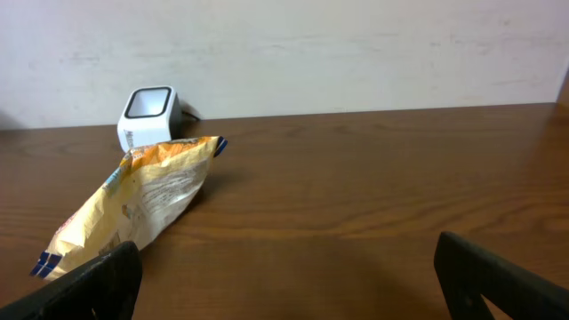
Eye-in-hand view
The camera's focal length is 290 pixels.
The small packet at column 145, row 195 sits 25 cm from the gripper's fingertips.
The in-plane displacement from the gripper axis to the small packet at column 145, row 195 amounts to 15 cm left and 9 cm down.
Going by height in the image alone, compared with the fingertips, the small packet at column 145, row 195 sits higher.
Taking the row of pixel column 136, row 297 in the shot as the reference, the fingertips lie above it.
